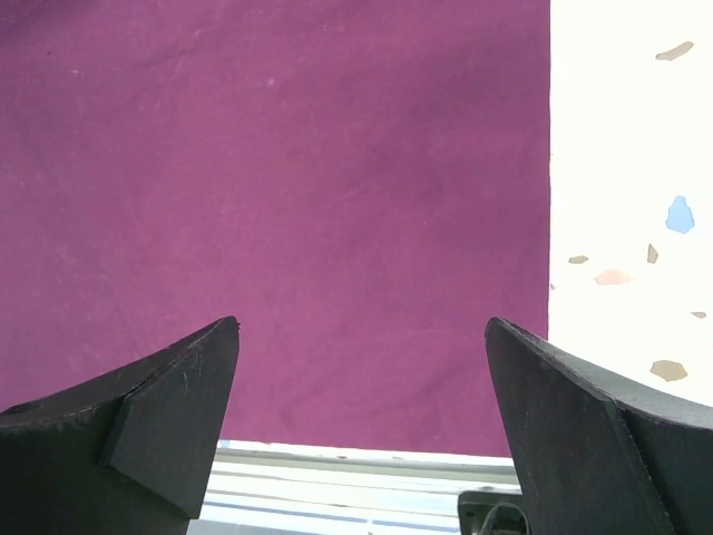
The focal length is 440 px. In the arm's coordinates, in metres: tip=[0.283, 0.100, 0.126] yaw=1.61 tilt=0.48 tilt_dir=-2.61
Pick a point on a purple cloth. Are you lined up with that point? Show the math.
Purple cloth: pixel (279, 167)
Going straight down, the gripper lands at: (411, 219)
Offset right in the picture ≈ -0.077 m
Offset up in the picture ≈ 0.025 m
Picture right, in the arm's axes = (cos(yaw), sin(yaw)) = (cos(1.61), sin(1.61)) = (-0.039, 0.999)
Picture up, in the arm's axes = (-sin(yaw), cos(yaw)) = (-0.999, -0.039)
Move = offset right × picture right + offset up × picture up = -0.077 × (-0.039, 0.999) + 0.025 × (-0.999, -0.039) = (-0.022, -0.078) m
New position = tip + move = (0.283, 0.100) + (-0.022, -0.078) = (0.261, 0.022) m
Length of the move = √((-0.022)² + (-0.078)²) = 0.081 m
Lined up (within 0.02 m)? 0.081 ≥ 0.02, so no
